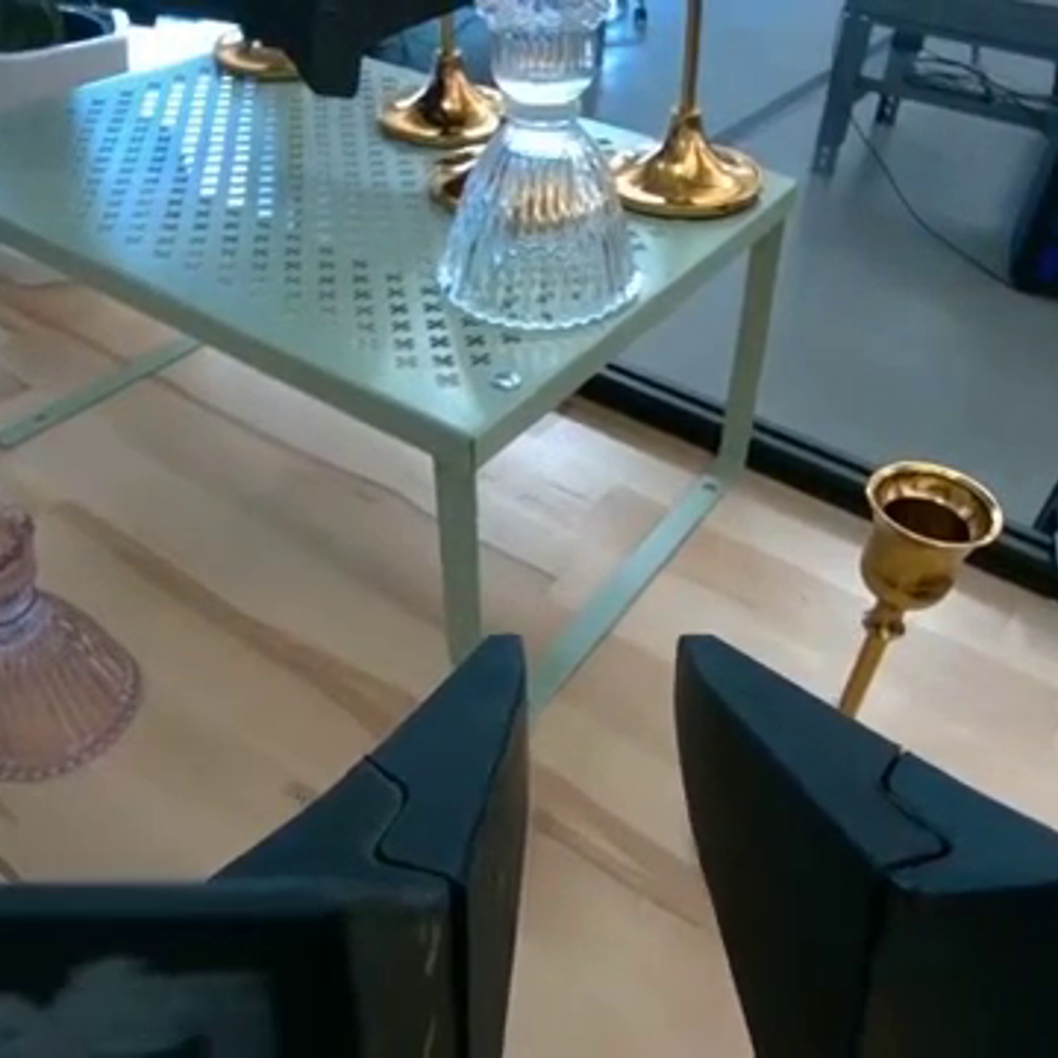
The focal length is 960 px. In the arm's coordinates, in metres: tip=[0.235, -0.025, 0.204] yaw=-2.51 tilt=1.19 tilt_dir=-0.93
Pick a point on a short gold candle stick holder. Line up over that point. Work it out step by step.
Short gold candle stick holder: at (695, 180)
Going straight down, the gripper lands: below the image
Offset right in the image ≈ 0.052 m
Offset up in the image ≈ 0.298 m
Image right, in the arm's axes = (cos(yaw), sin(yaw)) = (cos(-2.51), sin(-2.51)) = (-0.807, -0.590)
Image up, in the arm's axes = (-sin(yaw), cos(yaw)) = (0.590, -0.807)
Move = offset right × image right + offset up × image up = 0.052 × (-0.807, -0.590) + 0.298 × (0.590, -0.807) = (0.134, -0.271) m
Goal = tip + move = (0.235, -0.025) + (0.134, -0.271) = (0.369, -0.296) m
Distance to move = √(0.134² + (-0.271)²) = 0.302 m
Lined up before moving (within 0.02 m)? 0.302 ≥ 0.02, so no
